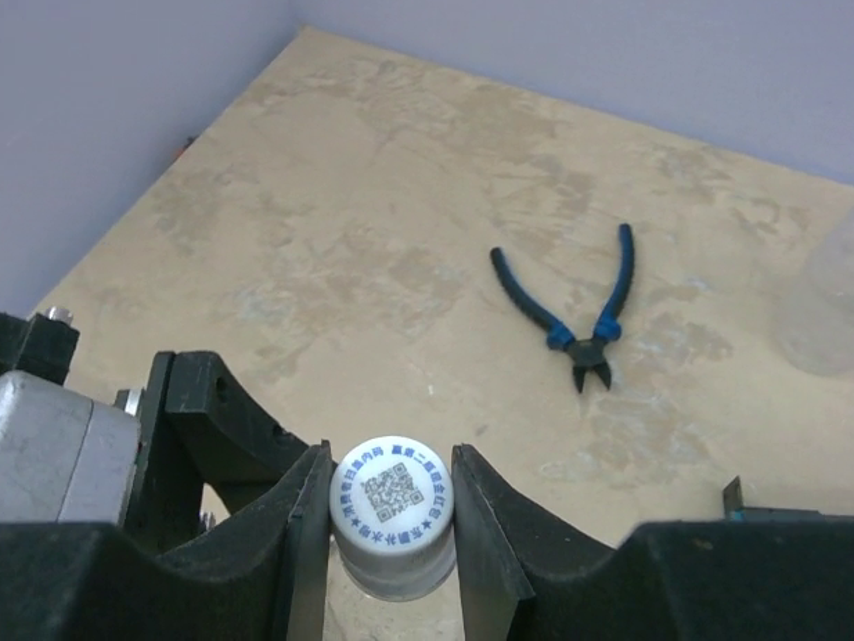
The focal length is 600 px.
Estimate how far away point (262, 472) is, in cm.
19.0
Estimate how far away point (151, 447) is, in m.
0.155
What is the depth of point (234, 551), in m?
0.078
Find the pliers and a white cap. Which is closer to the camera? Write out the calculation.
Pliers: pixel (584, 349), depth: about 45.4 cm
White cap: pixel (389, 482), depth: about 12.9 cm
Comparison: 12.9 < 45.4
Answer: white cap
